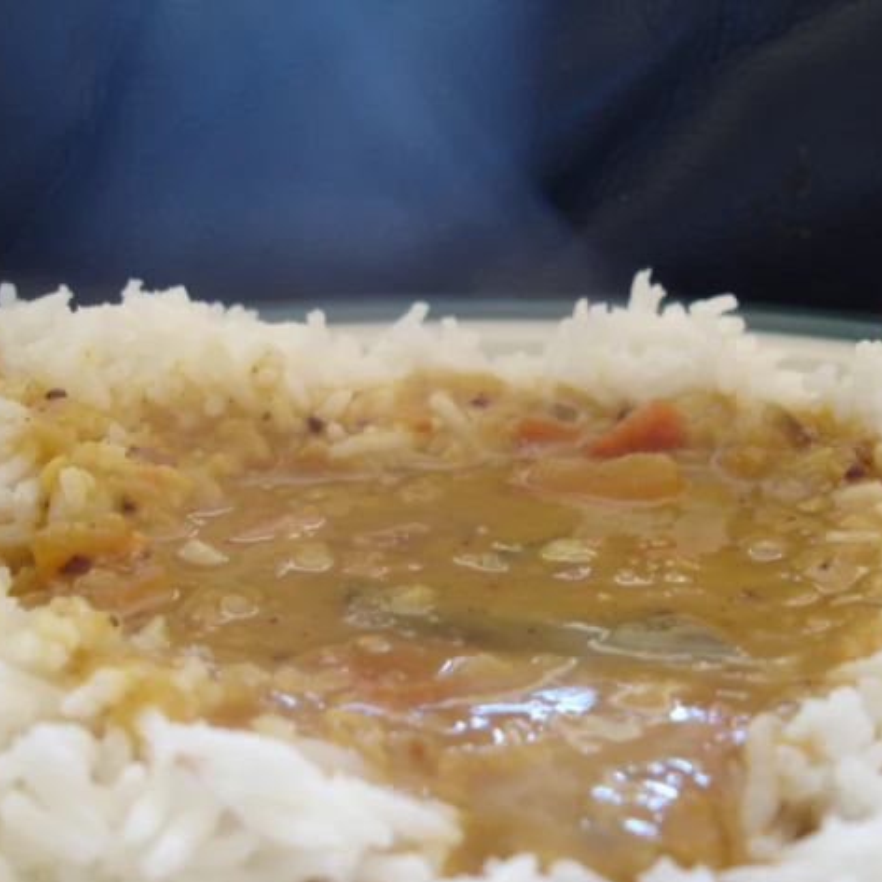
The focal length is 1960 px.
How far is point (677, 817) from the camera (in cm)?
18.8
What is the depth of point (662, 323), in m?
0.28
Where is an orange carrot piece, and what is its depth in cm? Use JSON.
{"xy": [640, 433], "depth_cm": 26.0}
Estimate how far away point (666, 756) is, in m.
0.19
